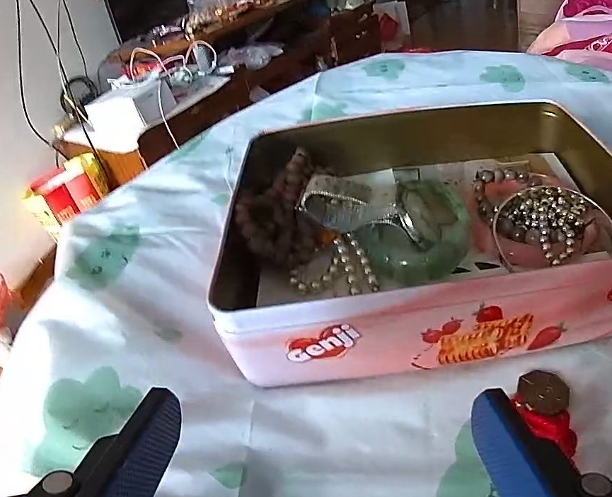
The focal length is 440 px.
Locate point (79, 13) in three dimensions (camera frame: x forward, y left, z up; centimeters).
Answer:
(115.6, 75.7, 79.2)

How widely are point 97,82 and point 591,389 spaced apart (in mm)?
1572

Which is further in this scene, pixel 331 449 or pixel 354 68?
pixel 354 68

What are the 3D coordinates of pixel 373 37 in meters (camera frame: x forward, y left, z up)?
(1.889, -0.309, 1.010)

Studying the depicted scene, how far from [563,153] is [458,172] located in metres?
0.07

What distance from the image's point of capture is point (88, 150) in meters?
1.18

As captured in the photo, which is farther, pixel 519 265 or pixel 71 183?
pixel 71 183

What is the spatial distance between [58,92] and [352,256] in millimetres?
1392

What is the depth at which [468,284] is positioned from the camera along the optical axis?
0.14 m

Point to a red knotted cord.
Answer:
(543,391)

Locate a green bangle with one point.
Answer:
[419,228]

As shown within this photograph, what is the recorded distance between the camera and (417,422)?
15.3 centimetres

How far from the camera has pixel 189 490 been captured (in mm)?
139

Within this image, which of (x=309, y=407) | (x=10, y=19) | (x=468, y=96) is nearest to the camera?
(x=309, y=407)

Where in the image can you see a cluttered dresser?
(214, 50)

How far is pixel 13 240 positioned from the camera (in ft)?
3.95

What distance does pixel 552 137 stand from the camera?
0.25m

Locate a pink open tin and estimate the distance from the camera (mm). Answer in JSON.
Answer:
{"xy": [461, 334], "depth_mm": 155}

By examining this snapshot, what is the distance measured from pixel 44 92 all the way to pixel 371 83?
123.7cm

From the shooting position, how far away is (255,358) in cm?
16.6

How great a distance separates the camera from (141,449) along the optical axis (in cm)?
8.5
